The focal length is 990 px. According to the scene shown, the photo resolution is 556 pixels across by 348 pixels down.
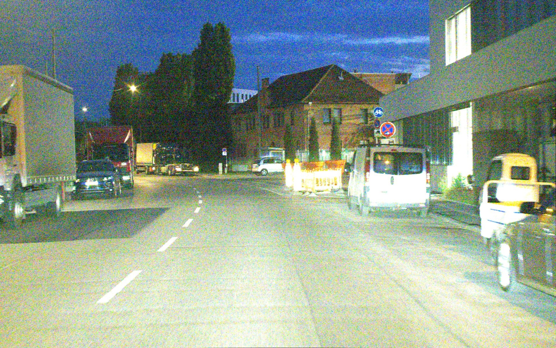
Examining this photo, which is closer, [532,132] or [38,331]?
[38,331]

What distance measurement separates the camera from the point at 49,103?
85.4ft

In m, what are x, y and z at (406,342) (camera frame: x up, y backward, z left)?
(-1.46, -8.46, -1.11)

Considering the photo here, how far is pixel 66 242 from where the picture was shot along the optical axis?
2003cm

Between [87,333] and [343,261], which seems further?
[343,261]

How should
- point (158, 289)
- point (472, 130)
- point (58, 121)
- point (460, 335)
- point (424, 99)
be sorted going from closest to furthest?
point (460, 335) → point (158, 289) → point (58, 121) → point (472, 130) → point (424, 99)

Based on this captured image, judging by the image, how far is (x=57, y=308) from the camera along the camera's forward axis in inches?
415

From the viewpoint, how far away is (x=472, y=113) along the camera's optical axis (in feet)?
120

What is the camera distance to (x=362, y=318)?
392 inches

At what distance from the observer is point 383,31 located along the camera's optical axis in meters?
38.6

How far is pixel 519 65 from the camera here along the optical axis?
1174 inches

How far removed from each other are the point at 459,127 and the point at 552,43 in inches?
512

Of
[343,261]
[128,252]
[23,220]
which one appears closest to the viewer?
[343,261]

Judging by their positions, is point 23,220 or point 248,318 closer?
point 248,318

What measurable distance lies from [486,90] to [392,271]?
21188mm

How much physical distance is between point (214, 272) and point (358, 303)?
3318mm

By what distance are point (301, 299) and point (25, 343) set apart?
11.9ft

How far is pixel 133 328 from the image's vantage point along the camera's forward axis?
923 cm

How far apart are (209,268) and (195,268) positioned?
0.20 meters

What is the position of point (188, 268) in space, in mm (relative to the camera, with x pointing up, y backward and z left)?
(-1416, -14416, 1272)

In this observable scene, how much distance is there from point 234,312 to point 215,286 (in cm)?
197

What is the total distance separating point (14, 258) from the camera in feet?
55.2

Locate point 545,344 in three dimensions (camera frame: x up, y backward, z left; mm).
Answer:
(-1486, -8528, -2312)
